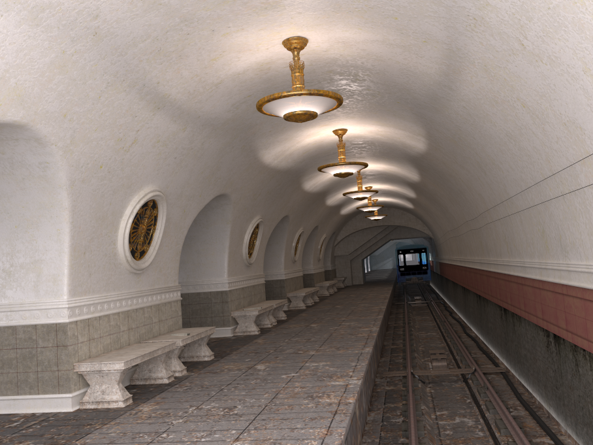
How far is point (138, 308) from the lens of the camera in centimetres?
818

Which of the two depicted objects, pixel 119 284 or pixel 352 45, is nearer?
pixel 352 45

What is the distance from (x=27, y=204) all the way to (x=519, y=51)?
17.1 ft

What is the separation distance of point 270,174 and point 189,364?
491cm

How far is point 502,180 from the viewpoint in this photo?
8.56 m

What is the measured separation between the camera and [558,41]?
420cm

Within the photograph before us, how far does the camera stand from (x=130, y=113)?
6514 millimetres

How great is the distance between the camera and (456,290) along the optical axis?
22712 millimetres

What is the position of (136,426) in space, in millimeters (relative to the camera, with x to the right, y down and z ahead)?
(-1535, 1952, 5586)

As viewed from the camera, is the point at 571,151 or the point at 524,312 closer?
the point at 571,151

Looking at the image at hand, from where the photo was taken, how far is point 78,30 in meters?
4.90

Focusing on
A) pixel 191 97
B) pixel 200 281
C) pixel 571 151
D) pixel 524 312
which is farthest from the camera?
pixel 200 281

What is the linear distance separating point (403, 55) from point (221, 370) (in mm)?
4910

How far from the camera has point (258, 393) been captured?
660 centimetres

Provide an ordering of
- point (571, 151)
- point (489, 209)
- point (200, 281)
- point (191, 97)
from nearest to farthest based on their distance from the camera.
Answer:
point (571, 151)
point (191, 97)
point (489, 209)
point (200, 281)

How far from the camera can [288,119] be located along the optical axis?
21.9ft

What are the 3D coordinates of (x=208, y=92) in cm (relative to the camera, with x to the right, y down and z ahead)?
(-112, -165, 738)

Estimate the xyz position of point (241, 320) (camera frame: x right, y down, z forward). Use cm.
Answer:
(-118, 210, 1246)

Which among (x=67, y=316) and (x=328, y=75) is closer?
(x=67, y=316)

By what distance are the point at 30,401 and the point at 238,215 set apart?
648 cm

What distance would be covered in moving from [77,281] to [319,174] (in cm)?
965

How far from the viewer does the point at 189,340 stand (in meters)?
8.41

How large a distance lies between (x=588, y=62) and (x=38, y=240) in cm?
572
